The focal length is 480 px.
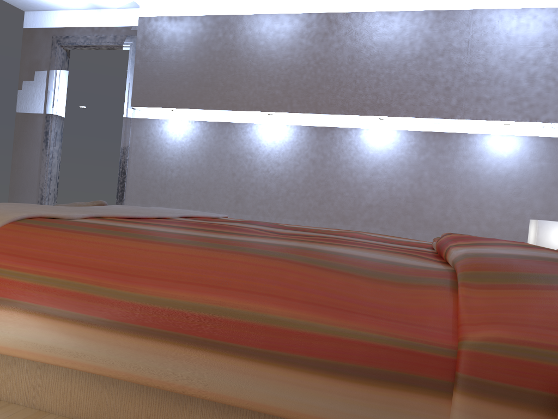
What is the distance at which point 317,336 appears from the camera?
1.03 metres

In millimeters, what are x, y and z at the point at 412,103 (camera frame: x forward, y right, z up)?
(3766, 1043, 826)

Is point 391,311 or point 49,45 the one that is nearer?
point 391,311

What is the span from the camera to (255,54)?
4142mm

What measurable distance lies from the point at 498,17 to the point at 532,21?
0.23m

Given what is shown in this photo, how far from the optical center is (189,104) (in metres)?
4.31

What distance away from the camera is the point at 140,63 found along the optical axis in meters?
4.46

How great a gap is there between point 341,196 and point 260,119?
39.9 inches

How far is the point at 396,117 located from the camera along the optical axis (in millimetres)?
3817

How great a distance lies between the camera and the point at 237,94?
418 centimetres

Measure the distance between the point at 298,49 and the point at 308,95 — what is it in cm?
40

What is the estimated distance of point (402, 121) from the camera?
395 cm

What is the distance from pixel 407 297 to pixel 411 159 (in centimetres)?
308

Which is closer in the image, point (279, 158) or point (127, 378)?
point (127, 378)

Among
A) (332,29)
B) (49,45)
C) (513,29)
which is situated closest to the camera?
(513,29)

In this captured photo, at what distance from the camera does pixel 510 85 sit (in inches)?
140

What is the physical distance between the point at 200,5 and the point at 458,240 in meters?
3.59

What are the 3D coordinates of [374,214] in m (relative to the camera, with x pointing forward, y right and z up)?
(4.06, 0.80, -0.04)

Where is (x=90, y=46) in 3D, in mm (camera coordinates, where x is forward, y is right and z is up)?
(4907, -1917, 1657)

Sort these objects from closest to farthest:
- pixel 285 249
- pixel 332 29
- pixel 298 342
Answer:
1. pixel 298 342
2. pixel 285 249
3. pixel 332 29

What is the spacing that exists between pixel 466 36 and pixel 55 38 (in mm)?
3984

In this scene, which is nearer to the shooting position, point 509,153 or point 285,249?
point 285,249

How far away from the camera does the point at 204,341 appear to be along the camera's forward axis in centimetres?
109
